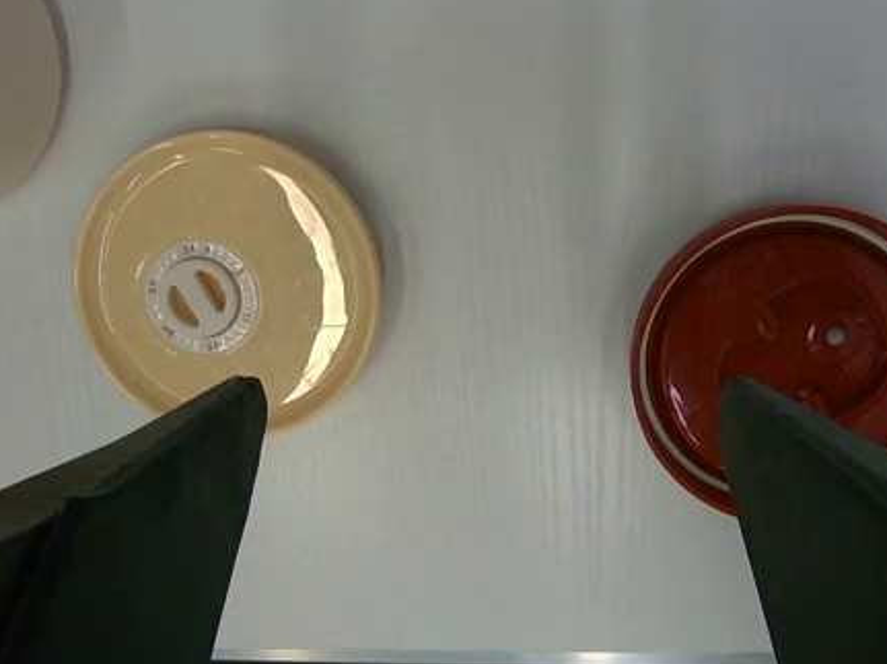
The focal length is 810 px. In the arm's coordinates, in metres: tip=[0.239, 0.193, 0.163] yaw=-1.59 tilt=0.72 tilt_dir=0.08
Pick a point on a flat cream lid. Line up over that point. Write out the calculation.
Flat cream lid: pixel (227, 276)
Spot straight below the gripper: (532, 283)
Gap right in the picture ≈ -0.110 m
Gap up in the picture ≈ 0.005 m
Picture right, in the arm's axes = (cos(yaw), sin(yaw)) = (cos(-1.59), sin(-1.59)) = (-0.019, -1.000)
Picture up, in the arm's axes = (-sin(yaw), cos(yaw)) = (1.000, -0.019)
Move = gap right × picture right + gap up × picture up = -0.110 × (-0.019, -1.000) + 0.005 × (1.000, -0.019) = (0.007, 0.110) m
Goal = tip + move = (0.239, 0.193) + (0.007, 0.110) = (0.246, 0.303) m
Distance to move = √(0.007² + 0.110²) = 0.110 m
Already lined up (within 0.02 m)? 0.110 ≥ 0.02, so no
